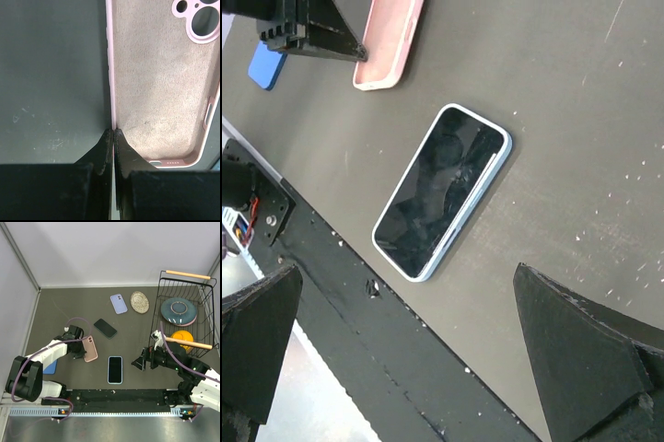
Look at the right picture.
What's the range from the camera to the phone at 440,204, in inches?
12.3 in.
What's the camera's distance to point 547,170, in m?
Looks like 0.279 m.
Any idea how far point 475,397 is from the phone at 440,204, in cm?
About 15.9 cm, straight-line.
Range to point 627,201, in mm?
It's 249 mm away.
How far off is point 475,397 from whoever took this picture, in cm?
About 28.8 cm from the camera.
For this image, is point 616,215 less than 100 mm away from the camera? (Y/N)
N
